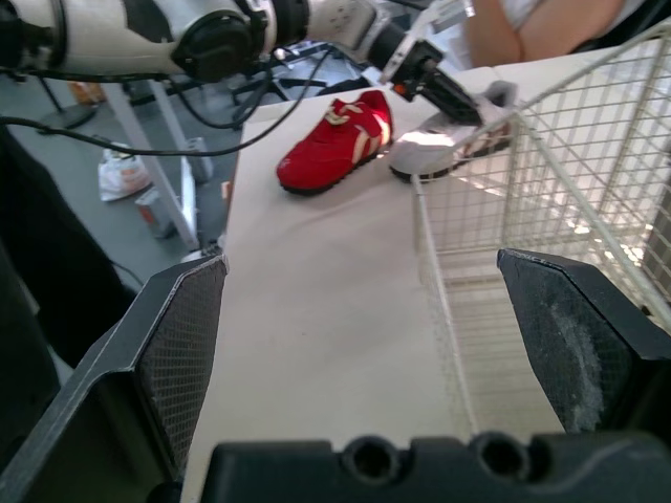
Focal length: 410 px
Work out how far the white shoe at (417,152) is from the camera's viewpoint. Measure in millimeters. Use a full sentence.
The z-distance from the camera to the white shoe at (417,152) is 420 millimeters.
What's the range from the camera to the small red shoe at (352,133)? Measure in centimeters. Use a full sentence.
In camera coordinates, the small red shoe at (352,133) has a depth of 44.5 centimeters.
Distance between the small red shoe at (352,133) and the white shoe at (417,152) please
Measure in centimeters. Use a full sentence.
Taking depth into account, the small red shoe at (352,133) and the white shoe at (417,152) are 7.5 centimeters apart.
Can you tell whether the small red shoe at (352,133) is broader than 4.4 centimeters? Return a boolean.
true
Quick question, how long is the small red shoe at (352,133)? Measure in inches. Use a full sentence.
In the real world, the longest dimension of the small red shoe at (352,133) is about 5.9 inches.
